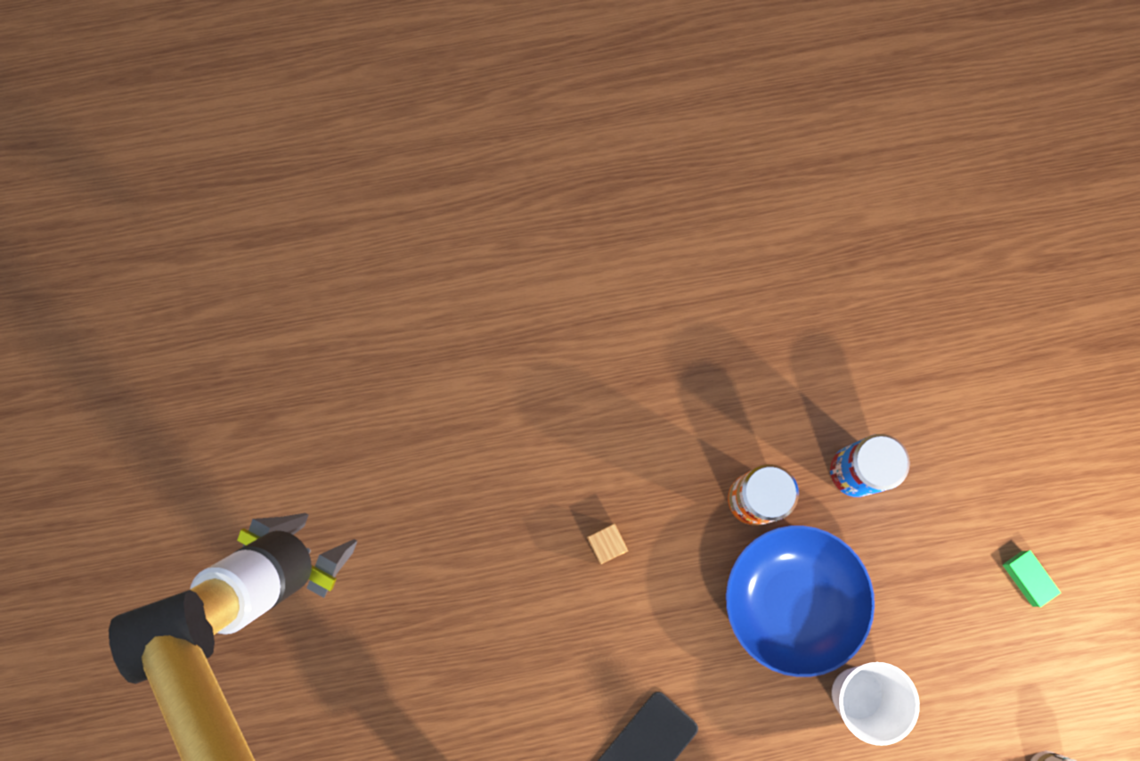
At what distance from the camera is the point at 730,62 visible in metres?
1.458

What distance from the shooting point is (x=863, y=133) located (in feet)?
4.721

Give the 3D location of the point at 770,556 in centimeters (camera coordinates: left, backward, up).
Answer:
(-25.2, -132.6, -22.1)

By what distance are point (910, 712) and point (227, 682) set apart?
0.823 m

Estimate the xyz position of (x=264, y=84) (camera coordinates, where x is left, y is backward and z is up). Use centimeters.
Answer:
(41.9, -145.3, 40.7)

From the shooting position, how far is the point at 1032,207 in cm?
142.0

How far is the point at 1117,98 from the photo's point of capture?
1.448 metres

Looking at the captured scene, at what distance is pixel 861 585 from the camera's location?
1296mm

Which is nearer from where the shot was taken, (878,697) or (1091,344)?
(878,697)

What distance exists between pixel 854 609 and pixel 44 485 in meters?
1.036

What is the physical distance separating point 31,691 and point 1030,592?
124.1cm

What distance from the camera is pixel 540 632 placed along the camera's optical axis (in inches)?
51.97

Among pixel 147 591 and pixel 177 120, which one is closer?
pixel 147 591

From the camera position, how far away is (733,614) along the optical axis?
129.1 centimetres

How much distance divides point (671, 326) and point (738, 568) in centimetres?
32.4

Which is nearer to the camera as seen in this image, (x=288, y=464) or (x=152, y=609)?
(x=152, y=609)

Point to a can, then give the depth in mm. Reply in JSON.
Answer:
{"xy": [763, 495], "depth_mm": 1229}

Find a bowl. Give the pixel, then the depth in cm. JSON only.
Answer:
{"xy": [800, 601], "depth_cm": 132.3}

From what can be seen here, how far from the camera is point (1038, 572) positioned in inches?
51.54
